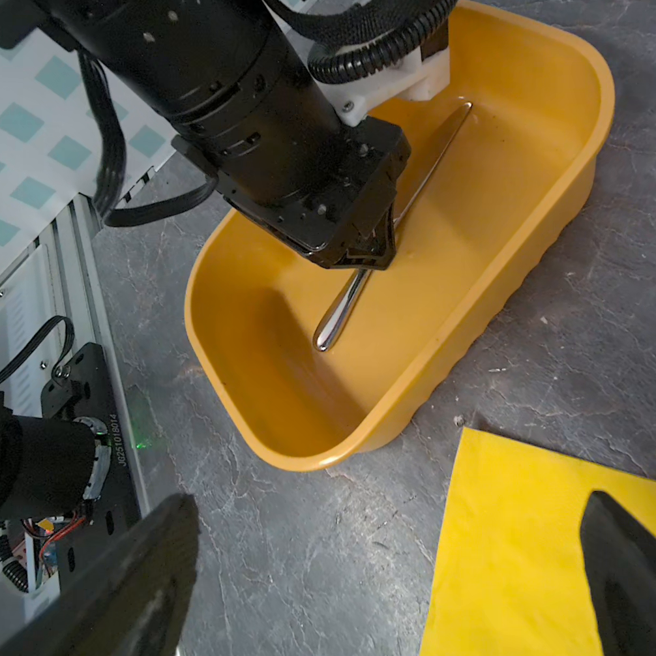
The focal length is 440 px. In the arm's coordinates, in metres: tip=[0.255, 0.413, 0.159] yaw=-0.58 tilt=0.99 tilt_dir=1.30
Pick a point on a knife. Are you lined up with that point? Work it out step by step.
Knife: pixel (342, 312)
Spot straight below the gripper: (507, 513)
Offset right in the picture ≈ -0.093 m
Offset up in the picture ≈ 0.111 m
Picture right, in the arm's axes = (cos(yaw), sin(yaw)) = (cos(-0.58), sin(-0.58)) = (0.836, -0.548)
Picture up, in the arm's axes = (-sin(yaw), cos(yaw)) = (0.548, 0.836)
Move = offset right · picture right + offset up · picture up = -0.093 · (0.836, -0.548) + 0.111 · (0.548, 0.836) = (-0.017, 0.144) m
New position = tip + move = (0.255, 0.413) + (-0.017, 0.144) = (0.238, 0.557) m
Length of the move = √((-0.017)² + 0.144²) = 0.145 m
Lined up (within 0.02 m)? 0.145 ≥ 0.02, so no
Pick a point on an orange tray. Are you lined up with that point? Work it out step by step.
Orange tray: pixel (482, 186)
Spot straight below the gripper: (507, 513)
Offset right in the picture ≈ 0.008 m, after correcting for the viewing angle (in raw pixels, the point is left of the landing spot)
Offset up in the picture ≈ 0.174 m
Picture right, in the arm's axes = (cos(yaw), sin(yaw)) = (cos(-0.58), sin(-0.58)) = (0.836, -0.548)
Picture up, in the arm's axes = (-sin(yaw), cos(yaw)) = (0.548, 0.836)
Move = offset right · picture right + offset up · picture up = 0.008 · (0.836, -0.548) + 0.174 · (0.548, 0.836) = (0.102, 0.141) m
New position = tip + move = (0.255, 0.413) + (0.102, 0.141) = (0.357, 0.554) m
Length of the move = √(0.102² + 0.141²) = 0.174 m
Lined up (within 0.02 m)? 0.174 ≥ 0.02, so no
